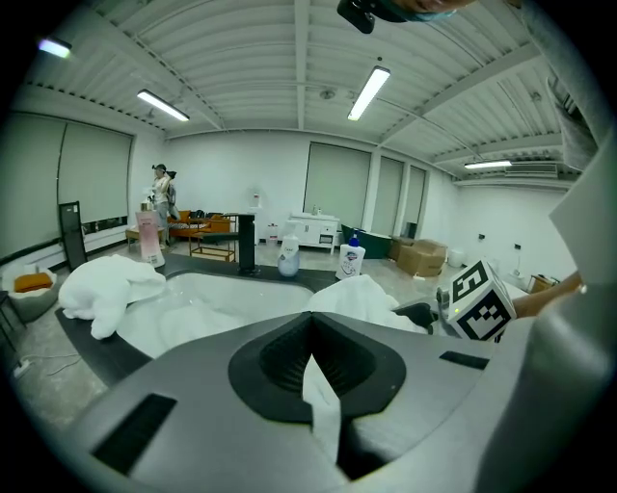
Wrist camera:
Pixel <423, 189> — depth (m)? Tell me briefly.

Close to 3.55 metres.

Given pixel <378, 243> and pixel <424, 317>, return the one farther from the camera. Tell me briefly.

Pixel <378, 243> is further.

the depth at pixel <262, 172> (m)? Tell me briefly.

Depth: 3.20 metres.

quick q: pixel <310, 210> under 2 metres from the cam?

no

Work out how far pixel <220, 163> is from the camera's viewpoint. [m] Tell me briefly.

I'd estimate 3.03 metres.

